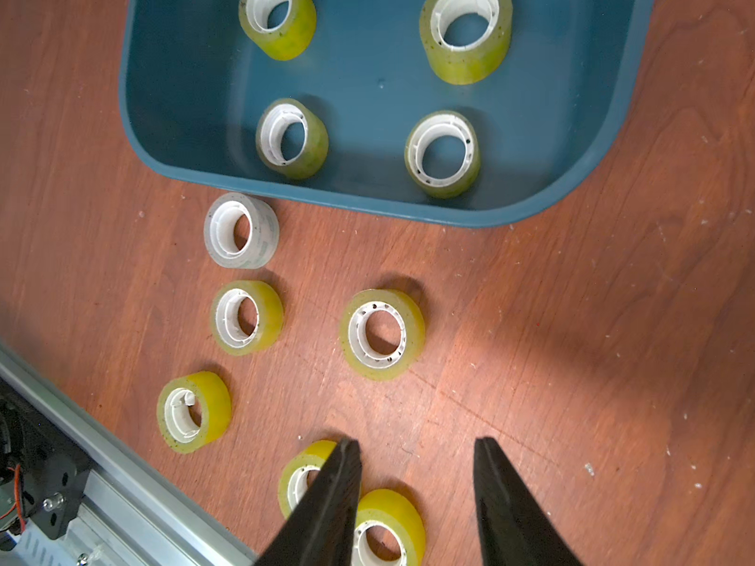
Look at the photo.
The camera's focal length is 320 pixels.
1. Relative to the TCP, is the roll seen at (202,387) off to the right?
no
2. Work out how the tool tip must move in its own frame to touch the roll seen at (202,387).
15.1 centimetres left / 7.0 centimetres down / 9.9 centimetres forward
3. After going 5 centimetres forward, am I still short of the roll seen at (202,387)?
yes
